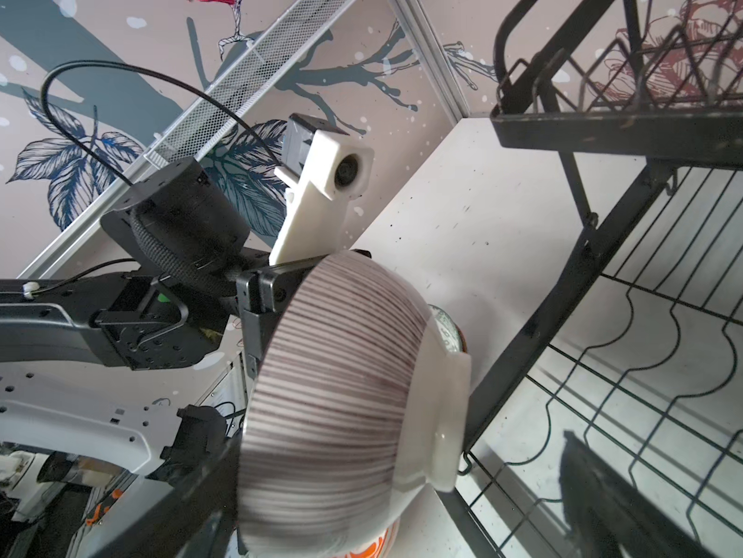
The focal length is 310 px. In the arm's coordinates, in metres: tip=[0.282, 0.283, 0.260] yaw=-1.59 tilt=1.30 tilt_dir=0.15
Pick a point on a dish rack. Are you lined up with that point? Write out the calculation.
Dish rack: pixel (674, 415)
Where the gripper would land, going straight down: (401, 453)
Gap right in the picture ~ 0.105 m
Gap up in the picture ~ 0.065 m
Picture right, in the arm's axes = (cos(yaw), sin(yaw)) = (cos(-1.59), sin(-1.59)) = (-0.019, -1.000)
Picture up, in the arm's axes = (-sin(yaw), cos(yaw)) = (1.000, -0.019)
Move = gap right * picture right + gap up * picture up = 0.105 * (-0.019, -1.000) + 0.065 * (1.000, -0.019) = (0.063, -0.106) m
New position = tip + move = (0.282, 0.283) + (0.063, -0.106) = (0.345, 0.177) m
Length of the move = sqrt(0.063**2 + (-0.106)**2) = 0.123 m
Lined up (within 0.02 m)? 0.123 >= 0.02, so no
